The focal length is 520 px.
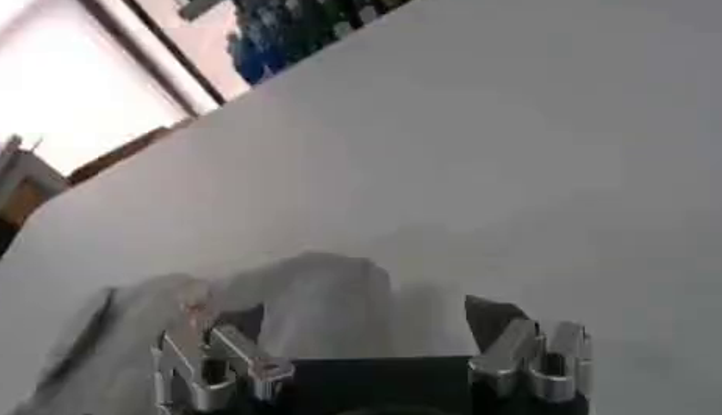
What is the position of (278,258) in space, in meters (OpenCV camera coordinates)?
(-0.056, 0.034, 0.349)

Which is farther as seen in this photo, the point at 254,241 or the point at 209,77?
the point at 209,77

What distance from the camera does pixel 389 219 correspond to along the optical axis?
314 millimetres

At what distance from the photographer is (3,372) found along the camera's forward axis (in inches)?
18.17

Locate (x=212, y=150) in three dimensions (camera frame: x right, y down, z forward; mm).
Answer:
(-147, -56, 509)

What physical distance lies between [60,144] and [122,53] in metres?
0.726

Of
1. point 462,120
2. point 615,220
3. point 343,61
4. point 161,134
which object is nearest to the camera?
point 615,220

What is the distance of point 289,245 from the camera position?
0.351 meters

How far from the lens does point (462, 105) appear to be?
0.344 meters

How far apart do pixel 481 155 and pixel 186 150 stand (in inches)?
13.87

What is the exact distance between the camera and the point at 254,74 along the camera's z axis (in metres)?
1.406

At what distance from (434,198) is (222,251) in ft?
0.575

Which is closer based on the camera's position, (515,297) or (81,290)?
(515,297)

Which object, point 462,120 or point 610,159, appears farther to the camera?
point 462,120

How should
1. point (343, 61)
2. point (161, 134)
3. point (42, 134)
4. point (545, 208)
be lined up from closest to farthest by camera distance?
point (545, 208) < point (343, 61) < point (161, 134) < point (42, 134)

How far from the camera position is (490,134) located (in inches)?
12.26

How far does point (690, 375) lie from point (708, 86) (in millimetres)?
146

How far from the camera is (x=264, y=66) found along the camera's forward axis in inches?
55.03

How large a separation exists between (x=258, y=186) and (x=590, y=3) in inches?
10.79

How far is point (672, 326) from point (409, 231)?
140 mm

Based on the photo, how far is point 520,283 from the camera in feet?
0.791

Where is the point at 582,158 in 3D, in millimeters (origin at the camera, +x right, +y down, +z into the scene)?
(114, -25, 265)

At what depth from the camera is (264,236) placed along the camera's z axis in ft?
1.225
